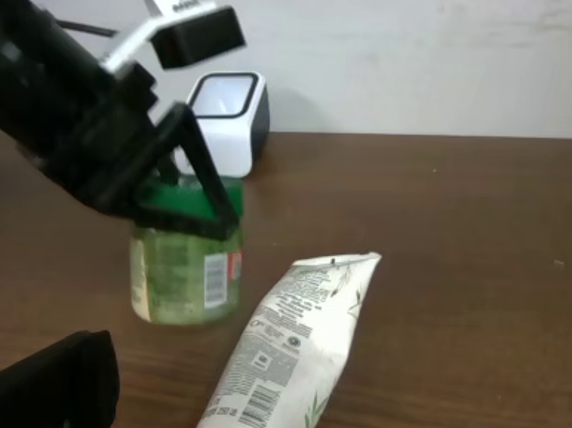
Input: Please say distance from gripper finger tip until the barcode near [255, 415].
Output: 15.8 cm.
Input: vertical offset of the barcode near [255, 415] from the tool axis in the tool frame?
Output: 12.3 cm down.
